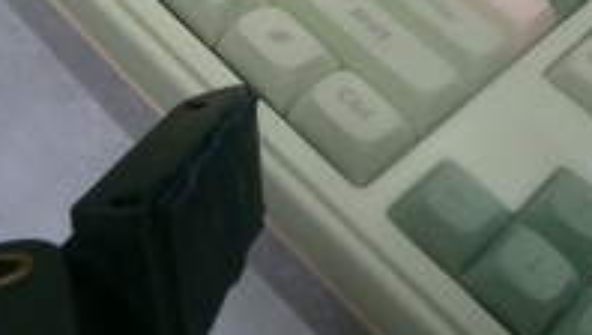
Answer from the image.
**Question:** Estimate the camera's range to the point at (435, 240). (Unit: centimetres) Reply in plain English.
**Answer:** The camera sees the point at (435, 240) at a depth of 12.5 centimetres.

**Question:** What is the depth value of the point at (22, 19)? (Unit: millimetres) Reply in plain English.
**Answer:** In this image, the depth of the point at (22, 19) is roughly 176 millimetres.

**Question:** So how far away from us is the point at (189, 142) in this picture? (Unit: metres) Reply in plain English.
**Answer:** Looking through the camera, the point at (189, 142) is about 0.083 metres away.

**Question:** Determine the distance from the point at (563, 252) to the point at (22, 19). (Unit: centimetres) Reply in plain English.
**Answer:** The segment joining the point at (563, 252) and the point at (22, 19) has a length of 14.2 centimetres.

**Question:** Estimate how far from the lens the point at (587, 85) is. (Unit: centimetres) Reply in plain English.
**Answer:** The point at (587, 85) appears at a camera distance of 14.5 centimetres.

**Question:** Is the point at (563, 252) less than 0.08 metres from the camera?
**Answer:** No

